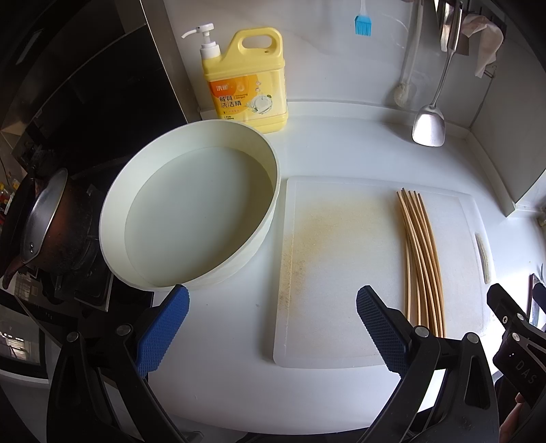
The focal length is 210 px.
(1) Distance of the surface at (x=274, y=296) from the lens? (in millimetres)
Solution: I'd estimate 249 millimetres.
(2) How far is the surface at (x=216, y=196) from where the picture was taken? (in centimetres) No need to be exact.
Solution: The surface at (x=216, y=196) sits about 30 centimetres away.
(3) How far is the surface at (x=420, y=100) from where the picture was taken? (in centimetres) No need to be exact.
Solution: 33 centimetres.
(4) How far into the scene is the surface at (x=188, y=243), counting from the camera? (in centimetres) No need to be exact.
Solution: Looks like 27 centimetres.
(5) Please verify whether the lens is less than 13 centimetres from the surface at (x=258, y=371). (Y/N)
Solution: N
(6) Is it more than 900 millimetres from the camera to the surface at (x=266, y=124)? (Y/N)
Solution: N
